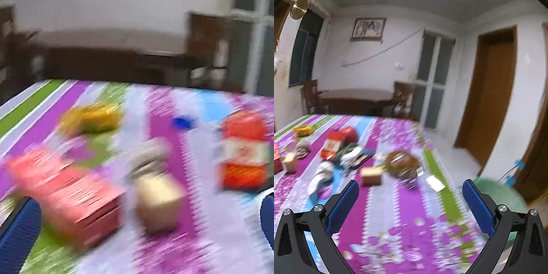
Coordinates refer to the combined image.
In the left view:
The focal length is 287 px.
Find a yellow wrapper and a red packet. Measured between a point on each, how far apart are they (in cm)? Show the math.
Yellow wrapper: at (91, 113), depth ≈ 45.8 cm
Red packet: at (243, 162), depth ≈ 33.8 cm
Difference across the image ≈ 22.0 cm
Depth difference = 45.8 - 33.8 = 12.0 cm
Distance = √(difference across the image² + depth difference²) = √(22.0² + 12.0²) = 25.1 cm
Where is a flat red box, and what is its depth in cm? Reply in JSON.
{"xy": [75, 195], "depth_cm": 24.8}
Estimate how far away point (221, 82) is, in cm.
243.2
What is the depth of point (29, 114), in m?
0.521
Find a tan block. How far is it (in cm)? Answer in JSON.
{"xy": [161, 207], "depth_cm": 25.1}
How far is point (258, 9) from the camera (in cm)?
235.9
